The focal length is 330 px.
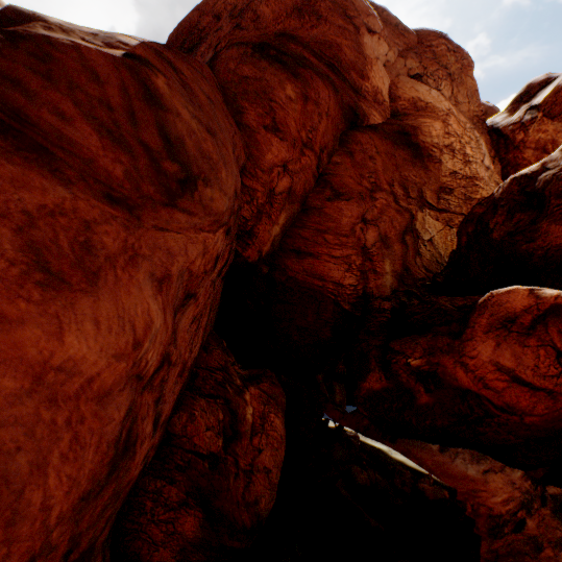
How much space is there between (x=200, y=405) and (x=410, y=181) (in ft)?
47.8

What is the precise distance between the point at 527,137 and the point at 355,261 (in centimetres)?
1834

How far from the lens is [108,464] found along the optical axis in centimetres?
763

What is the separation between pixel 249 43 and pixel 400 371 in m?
16.4

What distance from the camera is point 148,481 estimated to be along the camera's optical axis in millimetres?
10881

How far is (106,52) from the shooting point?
29.1ft

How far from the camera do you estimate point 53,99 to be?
309 inches

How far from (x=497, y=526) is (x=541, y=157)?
75.8 feet

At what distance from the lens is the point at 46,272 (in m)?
6.51

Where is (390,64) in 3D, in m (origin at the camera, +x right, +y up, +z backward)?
(7.31, 14.52, -22.32)

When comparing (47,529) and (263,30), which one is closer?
(47,529)

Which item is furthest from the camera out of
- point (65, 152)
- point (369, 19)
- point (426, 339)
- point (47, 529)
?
point (369, 19)

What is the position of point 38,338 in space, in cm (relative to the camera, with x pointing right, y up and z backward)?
(-457, -108, -621)

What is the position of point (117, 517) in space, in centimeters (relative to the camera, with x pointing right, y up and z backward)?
(-510, -737, -1038)

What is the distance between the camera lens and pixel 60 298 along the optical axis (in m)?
6.60

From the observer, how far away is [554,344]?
28.2ft

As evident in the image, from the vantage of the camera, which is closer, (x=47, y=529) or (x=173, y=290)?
(x=47, y=529)

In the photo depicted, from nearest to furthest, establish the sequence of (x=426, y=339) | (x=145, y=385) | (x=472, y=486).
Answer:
1. (x=145, y=385)
2. (x=426, y=339)
3. (x=472, y=486)

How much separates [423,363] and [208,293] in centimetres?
789

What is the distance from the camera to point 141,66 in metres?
9.38

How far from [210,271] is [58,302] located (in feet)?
17.1

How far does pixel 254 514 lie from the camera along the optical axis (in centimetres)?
1215

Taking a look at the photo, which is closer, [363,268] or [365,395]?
[365,395]
